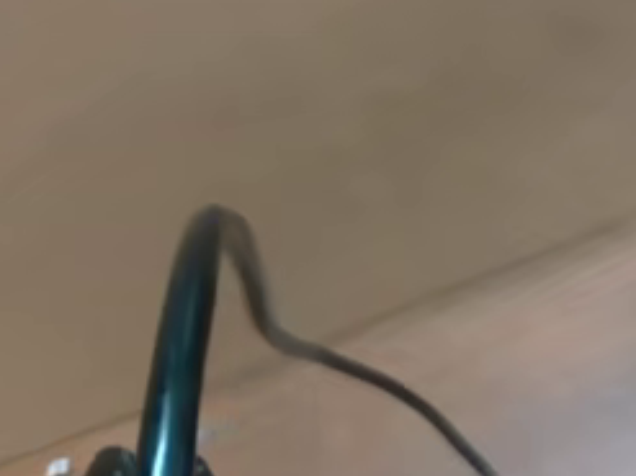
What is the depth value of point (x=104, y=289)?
54.9 cm
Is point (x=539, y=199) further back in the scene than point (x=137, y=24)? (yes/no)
yes
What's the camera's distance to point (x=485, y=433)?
58.1 cm
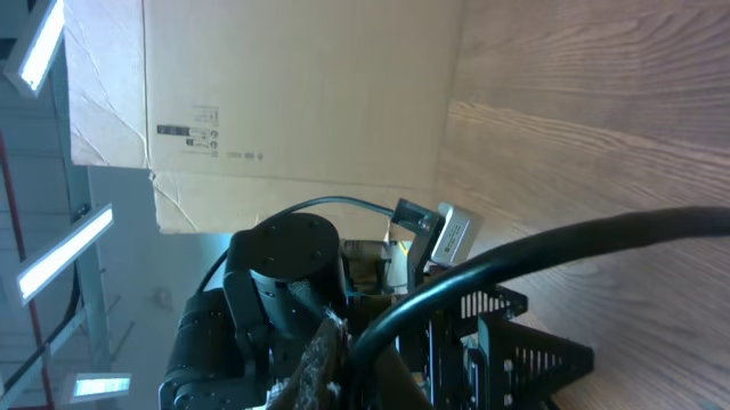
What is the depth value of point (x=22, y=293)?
224.1 cm
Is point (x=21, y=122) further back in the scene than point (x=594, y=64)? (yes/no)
yes
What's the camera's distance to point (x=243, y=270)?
20.6 cm
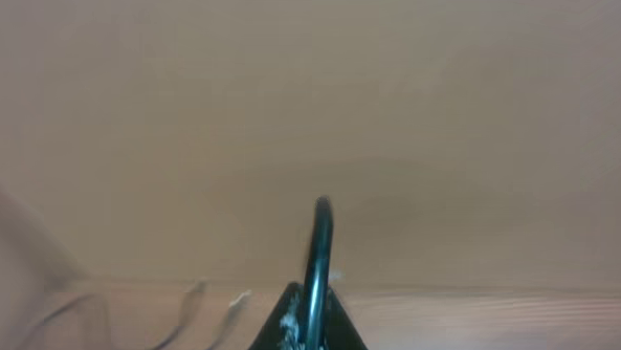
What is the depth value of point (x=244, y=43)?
35.6 cm
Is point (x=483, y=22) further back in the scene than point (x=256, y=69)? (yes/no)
no
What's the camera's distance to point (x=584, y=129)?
38.2 cm
